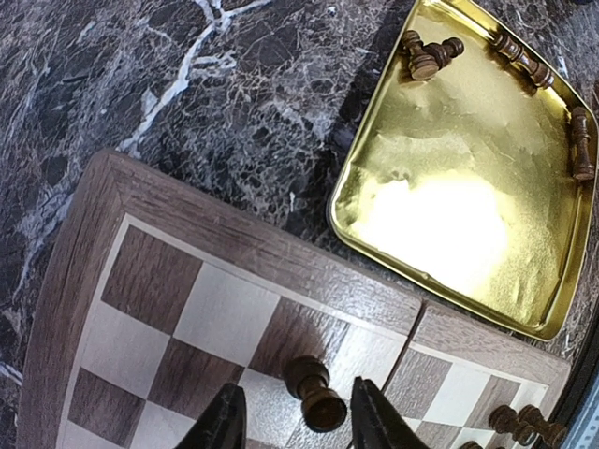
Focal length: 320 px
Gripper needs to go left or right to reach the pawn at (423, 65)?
Easy: right.
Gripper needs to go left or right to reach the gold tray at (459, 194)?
Easy: right.
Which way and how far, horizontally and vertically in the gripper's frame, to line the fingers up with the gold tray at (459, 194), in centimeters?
Go 8.4 centimeters to the right and 4.0 centimeters up.
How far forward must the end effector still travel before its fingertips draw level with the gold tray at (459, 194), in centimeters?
8.4 centimeters ahead.
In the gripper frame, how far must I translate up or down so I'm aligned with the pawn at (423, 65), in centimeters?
For the arm to point straight at the pawn at (423, 65), its up/down shift in the tool frame is 10.5 centimeters up.
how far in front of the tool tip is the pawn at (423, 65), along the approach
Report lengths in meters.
Estimated 0.101 meters.
